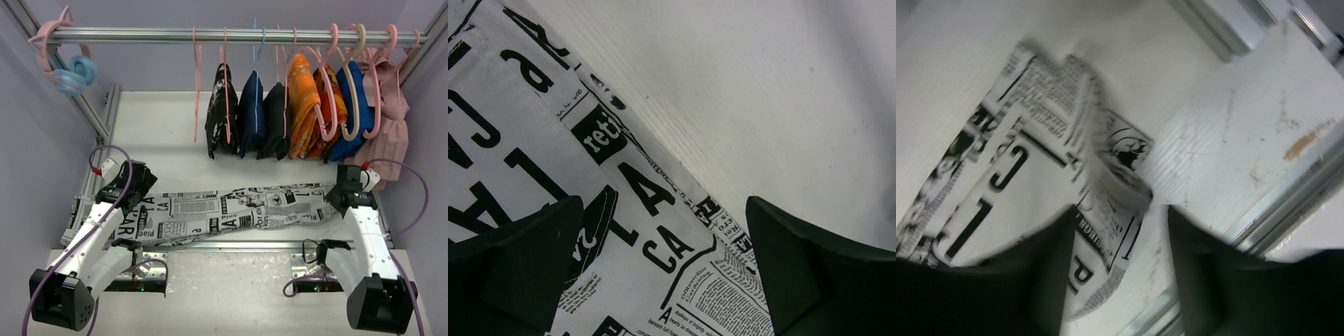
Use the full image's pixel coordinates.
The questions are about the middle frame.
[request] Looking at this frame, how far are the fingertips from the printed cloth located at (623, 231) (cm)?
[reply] 7.2
